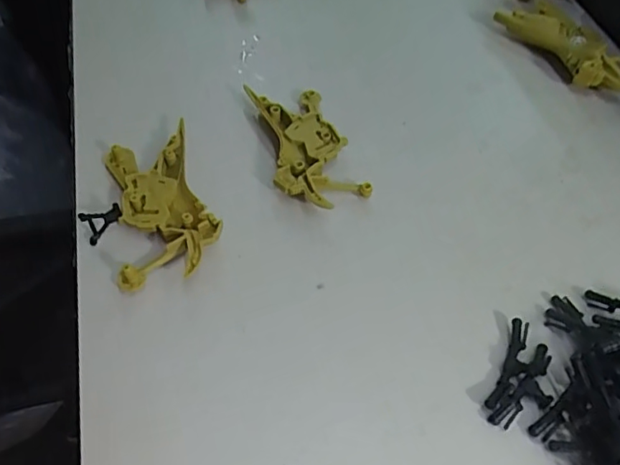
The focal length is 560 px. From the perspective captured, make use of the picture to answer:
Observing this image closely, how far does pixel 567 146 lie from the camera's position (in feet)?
1.19

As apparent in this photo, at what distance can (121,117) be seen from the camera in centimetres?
36.6

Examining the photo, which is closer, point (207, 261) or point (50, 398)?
point (207, 261)

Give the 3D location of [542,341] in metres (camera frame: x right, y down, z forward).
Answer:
(0.114, 0.053, 0.275)

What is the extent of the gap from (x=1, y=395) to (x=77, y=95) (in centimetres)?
46.7

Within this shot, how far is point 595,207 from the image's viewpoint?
0.34 m

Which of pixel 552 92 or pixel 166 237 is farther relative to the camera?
pixel 552 92

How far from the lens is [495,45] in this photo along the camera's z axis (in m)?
0.42

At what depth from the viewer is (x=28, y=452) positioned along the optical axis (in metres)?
0.77

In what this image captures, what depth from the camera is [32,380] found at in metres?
0.64

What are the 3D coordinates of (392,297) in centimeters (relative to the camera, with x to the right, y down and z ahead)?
(4.2, 3.3, 28.8)

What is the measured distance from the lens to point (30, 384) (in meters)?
0.65

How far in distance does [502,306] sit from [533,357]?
0.03 meters

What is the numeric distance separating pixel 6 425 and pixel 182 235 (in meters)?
0.55

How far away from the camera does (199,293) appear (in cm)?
27.3

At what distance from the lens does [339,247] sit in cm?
30.2

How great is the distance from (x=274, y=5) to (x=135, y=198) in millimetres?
214

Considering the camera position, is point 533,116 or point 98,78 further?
point 533,116

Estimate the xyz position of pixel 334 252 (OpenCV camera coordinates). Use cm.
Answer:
(1.3, 1.1, 29.9)

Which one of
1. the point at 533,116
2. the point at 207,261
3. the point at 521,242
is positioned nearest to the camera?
the point at 207,261

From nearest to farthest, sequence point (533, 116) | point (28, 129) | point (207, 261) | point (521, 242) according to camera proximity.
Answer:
point (207, 261)
point (521, 242)
point (533, 116)
point (28, 129)

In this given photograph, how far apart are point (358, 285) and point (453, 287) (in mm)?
51

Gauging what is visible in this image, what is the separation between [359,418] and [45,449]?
2.279 feet
